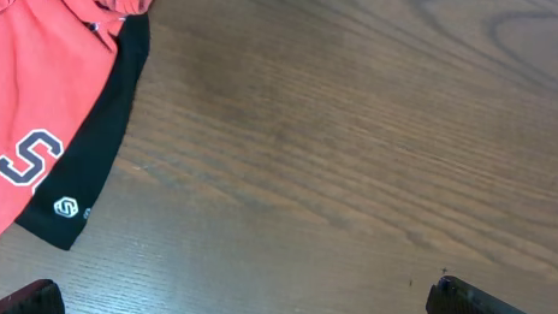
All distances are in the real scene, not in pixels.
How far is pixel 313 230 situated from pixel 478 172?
0.188m

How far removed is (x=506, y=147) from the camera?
432 mm

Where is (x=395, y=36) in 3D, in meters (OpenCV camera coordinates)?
(0.118, -0.124, 0.413)

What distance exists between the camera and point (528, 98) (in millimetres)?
445

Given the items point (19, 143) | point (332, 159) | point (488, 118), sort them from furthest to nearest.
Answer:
point (488, 118)
point (332, 159)
point (19, 143)

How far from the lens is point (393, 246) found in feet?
1.280

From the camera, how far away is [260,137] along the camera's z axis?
36.8cm

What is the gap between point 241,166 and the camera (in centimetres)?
36.1

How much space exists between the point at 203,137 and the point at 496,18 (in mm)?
345

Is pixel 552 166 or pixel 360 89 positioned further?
pixel 552 166

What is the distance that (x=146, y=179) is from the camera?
339mm

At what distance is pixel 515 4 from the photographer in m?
0.453

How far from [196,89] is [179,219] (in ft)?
0.393

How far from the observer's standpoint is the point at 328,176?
1.250ft

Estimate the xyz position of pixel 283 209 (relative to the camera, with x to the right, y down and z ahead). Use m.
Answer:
(0.003, 0.049, 0.367)

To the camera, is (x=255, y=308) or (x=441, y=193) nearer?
(x=255, y=308)

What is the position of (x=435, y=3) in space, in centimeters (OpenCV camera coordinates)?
(16.5, -16.3, 42.9)

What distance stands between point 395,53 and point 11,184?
37.6 cm

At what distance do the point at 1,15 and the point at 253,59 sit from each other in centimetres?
21.5

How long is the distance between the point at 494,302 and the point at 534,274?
0.420 m

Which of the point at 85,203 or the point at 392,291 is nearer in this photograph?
the point at 85,203

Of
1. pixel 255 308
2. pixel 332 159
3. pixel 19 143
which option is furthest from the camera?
pixel 332 159

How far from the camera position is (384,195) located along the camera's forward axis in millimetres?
393
